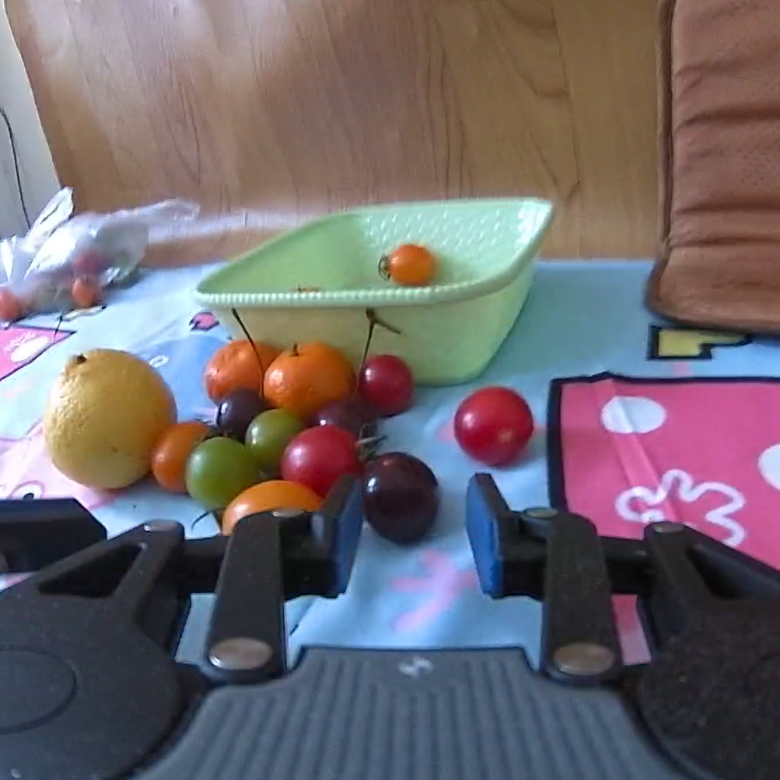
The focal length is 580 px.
Of the loose red tomato at x=492, y=425 and the dark plum-coloured tomato at x=400, y=497, the shallower in depth is the dark plum-coloured tomato.
Measured across, the loose red tomato at x=492, y=425 comes to 0.024 m.
The true width of the mandarins is 0.031 m.
Weighing the pale green basket against the cartoon-print cloth for camera distance, the nearer is the cartoon-print cloth.
The distance from the big yellow citrus at x=107, y=418 to the pale green basket at x=471, y=334 is 0.130 m.
